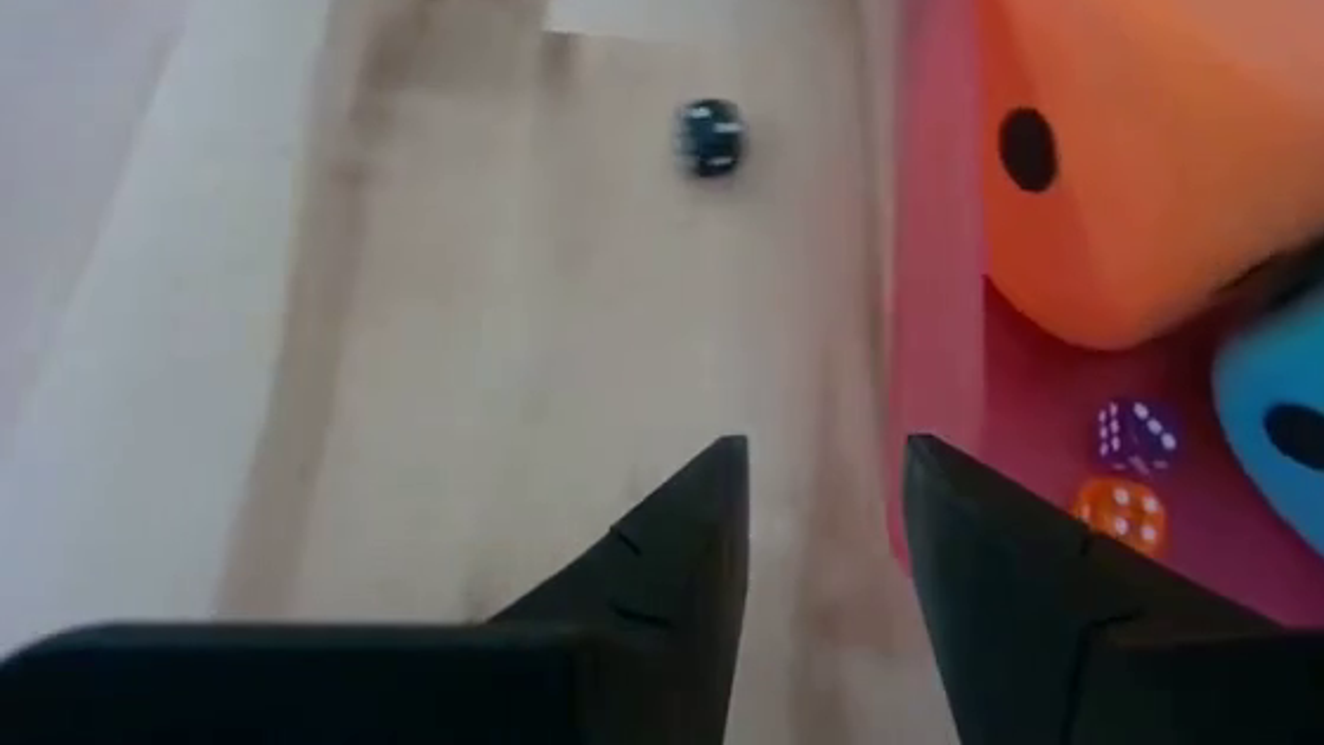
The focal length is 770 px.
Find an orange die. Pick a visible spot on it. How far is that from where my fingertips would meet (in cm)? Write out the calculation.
Where the fingertips would meet: pixel (834, 463), depth ~ 11.0 cm
Orange die: pixel (1121, 509), depth ~ 16.7 cm
Forward = object depth - fingertip depth = 16.7 - 11.0 = 5.7 cm
Right of the fingertips ~ 6.8 cm
Down from the fingertips ~ 2.0 cm
Distance = sqrt(forward**2 + right**2 + down**2) = sqrt(5.7**2 + 6.8**2 + 2.0**2) = 9.1 cm
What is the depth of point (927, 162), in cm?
20.3
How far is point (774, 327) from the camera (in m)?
0.179
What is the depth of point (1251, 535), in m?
0.168
